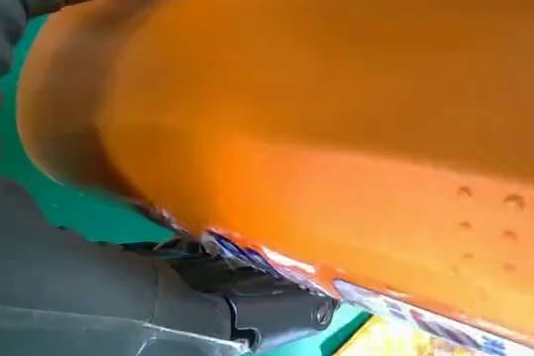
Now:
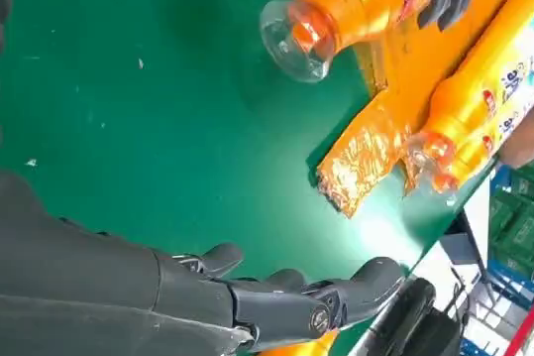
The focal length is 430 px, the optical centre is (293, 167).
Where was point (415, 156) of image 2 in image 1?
out of view
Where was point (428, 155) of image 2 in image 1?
out of view
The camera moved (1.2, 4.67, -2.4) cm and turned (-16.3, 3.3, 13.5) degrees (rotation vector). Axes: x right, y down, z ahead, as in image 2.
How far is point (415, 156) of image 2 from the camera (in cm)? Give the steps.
Match in image 1: out of view, so can't triangulate
Estimated depth: about 55.4 cm
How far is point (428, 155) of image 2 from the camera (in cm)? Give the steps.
Match in image 1: out of view, so can't triangulate
Estimated depth: about 52.7 cm
